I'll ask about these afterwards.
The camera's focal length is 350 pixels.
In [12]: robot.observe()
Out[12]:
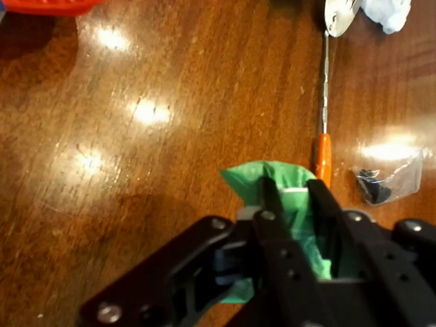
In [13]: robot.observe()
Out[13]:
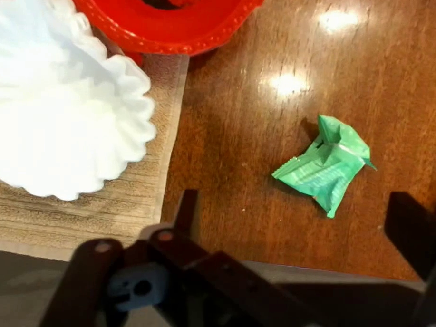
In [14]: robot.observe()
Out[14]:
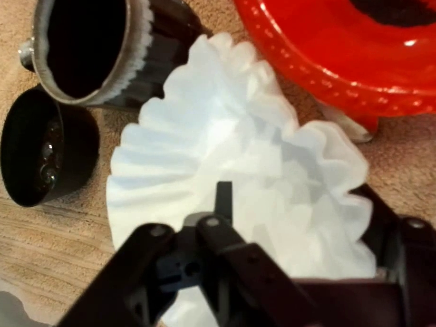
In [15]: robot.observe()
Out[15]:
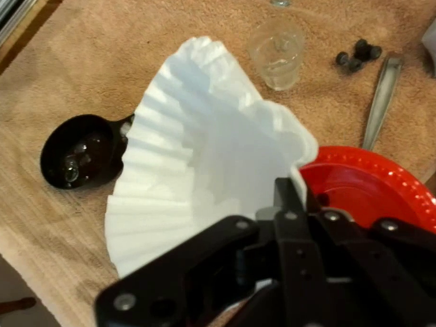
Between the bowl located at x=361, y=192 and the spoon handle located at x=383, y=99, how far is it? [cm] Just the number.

10.2

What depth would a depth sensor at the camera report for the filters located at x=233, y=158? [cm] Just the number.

18.9

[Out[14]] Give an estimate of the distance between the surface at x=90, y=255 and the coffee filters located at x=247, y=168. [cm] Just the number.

17.7

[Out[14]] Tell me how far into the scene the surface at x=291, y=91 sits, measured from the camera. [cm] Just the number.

20.2

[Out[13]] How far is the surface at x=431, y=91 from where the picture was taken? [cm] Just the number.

32.8

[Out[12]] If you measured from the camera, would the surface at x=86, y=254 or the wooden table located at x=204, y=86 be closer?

surface at x=86, y=254

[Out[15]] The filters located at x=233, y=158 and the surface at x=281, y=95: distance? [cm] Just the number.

20.0

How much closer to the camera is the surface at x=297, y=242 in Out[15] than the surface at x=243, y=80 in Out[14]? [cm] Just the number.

6.4

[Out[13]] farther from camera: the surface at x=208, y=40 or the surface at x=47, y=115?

surface at x=47, y=115

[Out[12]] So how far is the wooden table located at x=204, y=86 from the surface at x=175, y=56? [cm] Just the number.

3.1

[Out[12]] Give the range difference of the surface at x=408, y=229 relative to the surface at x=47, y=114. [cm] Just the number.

-8.4

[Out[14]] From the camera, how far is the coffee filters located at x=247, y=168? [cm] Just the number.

19.1

